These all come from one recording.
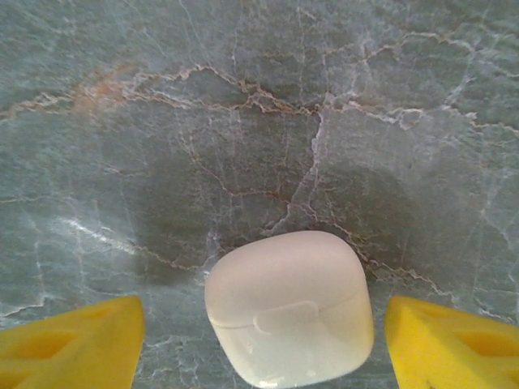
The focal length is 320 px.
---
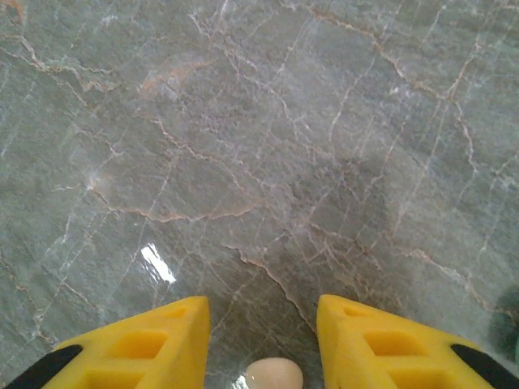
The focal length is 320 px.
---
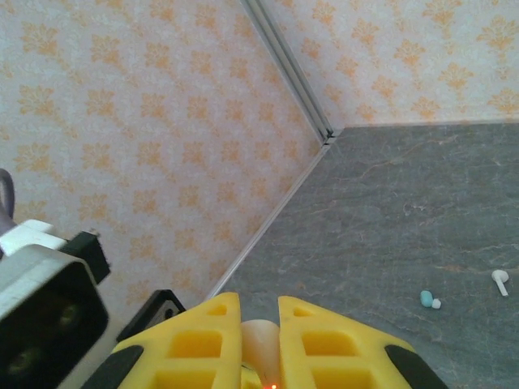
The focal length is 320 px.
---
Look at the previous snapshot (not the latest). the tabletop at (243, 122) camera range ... 100 millimeters
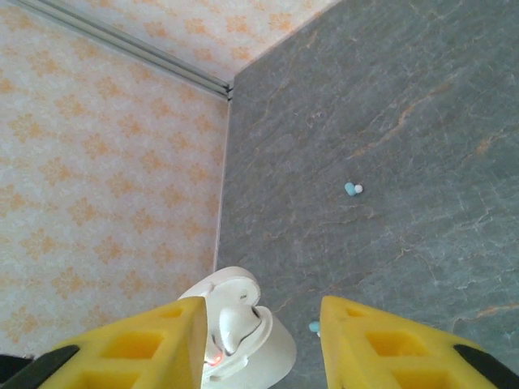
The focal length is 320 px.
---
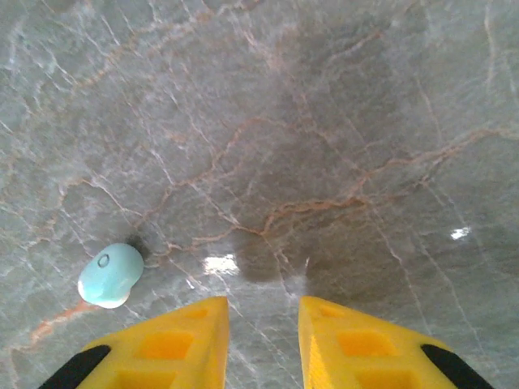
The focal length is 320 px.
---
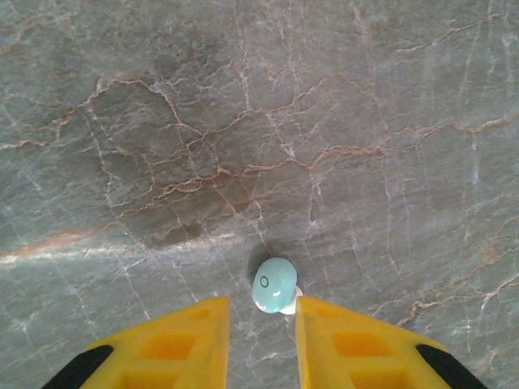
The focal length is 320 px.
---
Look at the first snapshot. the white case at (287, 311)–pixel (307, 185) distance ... 35 millimeters
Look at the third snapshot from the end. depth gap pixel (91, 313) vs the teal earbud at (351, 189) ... 160 millimeters
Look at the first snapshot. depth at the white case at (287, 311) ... 84 millimeters
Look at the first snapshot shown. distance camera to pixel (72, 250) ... 102 millimeters
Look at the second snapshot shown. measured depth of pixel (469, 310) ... 86 millimeters
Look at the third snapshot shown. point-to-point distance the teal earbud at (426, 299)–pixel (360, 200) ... 245 millimeters
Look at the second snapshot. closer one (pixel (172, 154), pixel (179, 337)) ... Pixel (179, 337)
